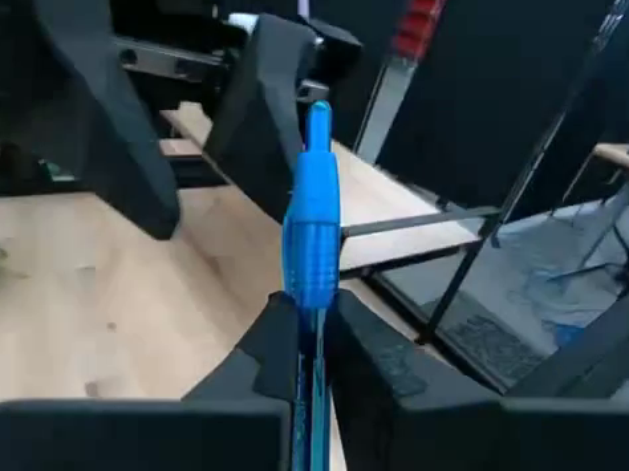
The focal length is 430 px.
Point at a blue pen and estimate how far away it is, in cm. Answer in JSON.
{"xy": [311, 220], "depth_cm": 9.7}
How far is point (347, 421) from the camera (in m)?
0.09
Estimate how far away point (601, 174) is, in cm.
320.8
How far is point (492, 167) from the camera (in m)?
2.67
